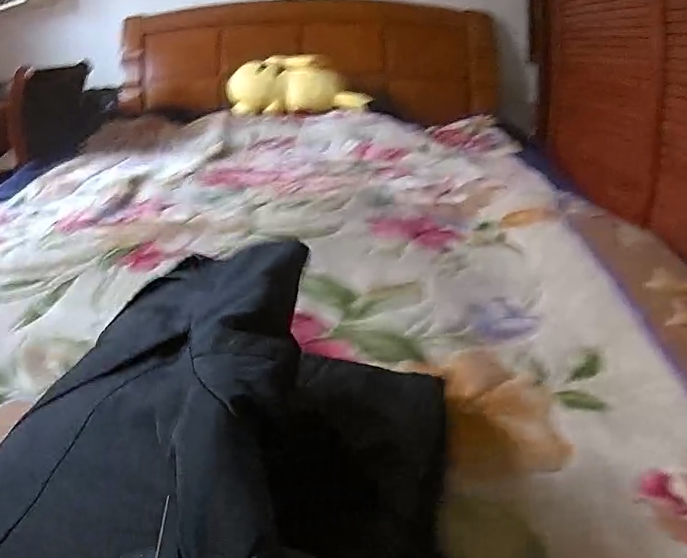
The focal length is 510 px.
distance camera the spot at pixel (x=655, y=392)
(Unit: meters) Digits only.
0.42
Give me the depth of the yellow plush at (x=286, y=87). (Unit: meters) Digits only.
1.70
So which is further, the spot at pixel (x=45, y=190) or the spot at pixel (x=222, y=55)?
spot at pixel (x=222, y=55)
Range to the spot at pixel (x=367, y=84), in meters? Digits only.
1.91
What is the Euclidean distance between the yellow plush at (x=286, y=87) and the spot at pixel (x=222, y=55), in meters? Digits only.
0.42
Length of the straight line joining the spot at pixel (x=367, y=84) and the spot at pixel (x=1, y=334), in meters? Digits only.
1.72
